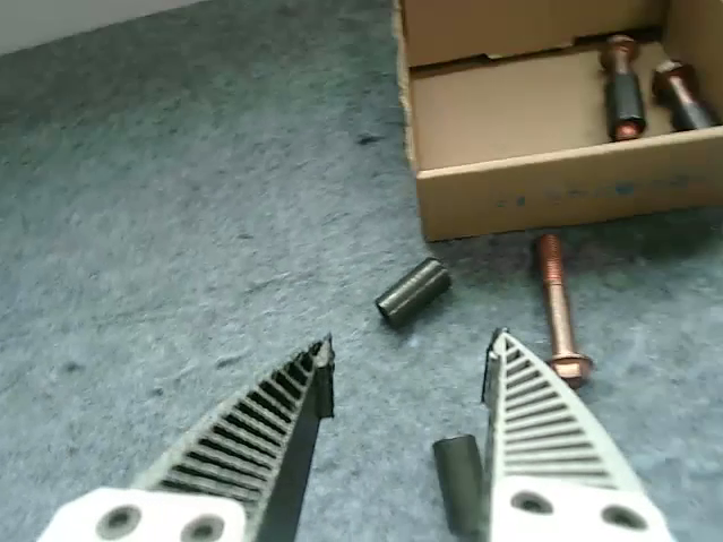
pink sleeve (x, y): Not in this picture
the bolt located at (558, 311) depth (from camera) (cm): 22.2
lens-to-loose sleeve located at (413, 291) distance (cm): 23.4
